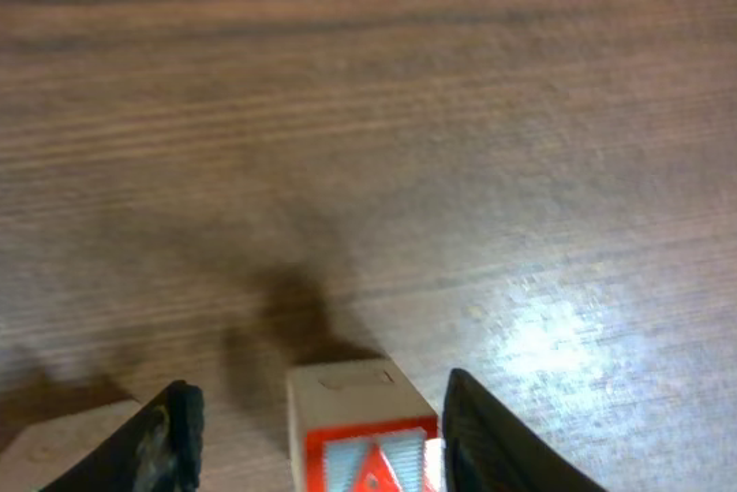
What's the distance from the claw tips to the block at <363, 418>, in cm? 1.3
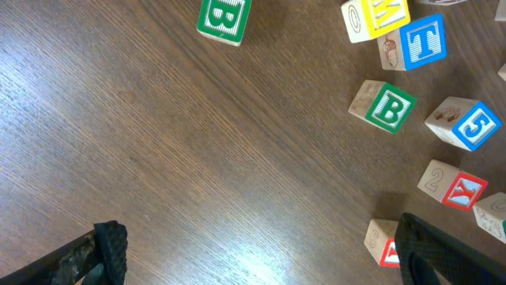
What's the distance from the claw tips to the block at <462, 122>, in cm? 19.9
